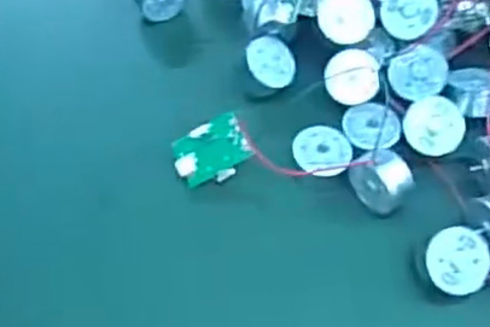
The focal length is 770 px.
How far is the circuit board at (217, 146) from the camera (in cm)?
31.6
